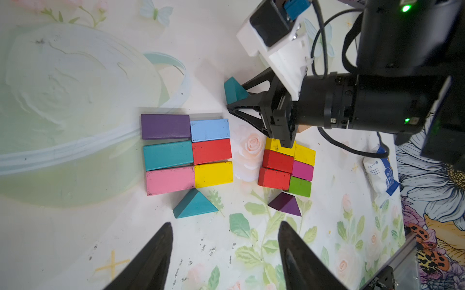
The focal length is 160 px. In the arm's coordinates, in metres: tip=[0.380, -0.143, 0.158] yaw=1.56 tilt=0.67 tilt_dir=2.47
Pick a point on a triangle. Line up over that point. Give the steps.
Triangle: at (194, 204)
Where the gripper would land: (183, 185)
Error right in the picture ~ 0.012 m
Error up in the picture ~ -0.022 m
Picture right, in the arm's axes = (cos(yaw), sin(yaw)) = (cos(1.56), sin(1.56)) = (0.011, 1.000)
Picture up, in the arm's axes = (-sin(yaw), cos(yaw)) = (-1.000, 0.011)
Move = error right * picture right + error up * picture up = 0.012 * (0.011, 1.000) + (-0.022) * (-1.000, 0.011) = (0.022, 0.012) m
Target = tip + move = (0.380, -0.143) + (0.022, 0.012) = (0.402, -0.131) m
Length of the move = sqrt(0.022**2 + 0.012**2) = 0.025 m
Lined up before moving (within 0.02 m)? 0.025 >= 0.02, so no
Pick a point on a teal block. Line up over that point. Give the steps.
Teal block: at (165, 155)
Where the gripper would land: (183, 185)
Error right in the picture ~ -0.022 m
Error up in the picture ~ 0.038 m
Picture right, in the arm's axes = (cos(yaw), sin(yaw)) = (cos(1.56), sin(1.56)) = (0.011, 1.000)
Picture up, in the arm's axes = (-sin(yaw), cos(yaw)) = (-1.000, 0.011)
Move = error right * picture right + error up * picture up = -0.022 * (0.011, 1.000) + 0.038 * (-1.000, 0.011) = (-0.038, -0.022) m
Target = tip + move = (0.380, -0.143) + (-0.038, -0.022) = (0.342, -0.165) m
Length of the move = sqrt((-0.038)**2 + (-0.022)**2) = 0.044 m
Lined up before moving (within 0.02 m)? 0.044 >= 0.02, so no
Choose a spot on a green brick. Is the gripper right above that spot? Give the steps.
Green brick: at (299, 185)
Where the gripper would land: (183, 185)
Error right in the picture ~ 0.221 m
Error up in the picture ~ -0.024 m
Picture right, in the arm's axes = (cos(yaw), sin(yaw)) = (cos(1.56), sin(1.56)) = (0.011, 1.000)
Picture up, in the arm's axes = (-sin(yaw), cos(yaw)) = (-1.000, 0.011)
Move = error right * picture right + error up * picture up = 0.221 * (0.011, 1.000) + (-0.024) * (-1.000, 0.011) = (0.026, 0.221) m
Target = tip + move = (0.380, -0.143) + (0.026, 0.221) = (0.406, 0.078) m
Length of the move = sqrt(0.026**2 + 0.221**2) = 0.223 m
Lined up (within 0.02 m)? 0.223 >= 0.02, so no
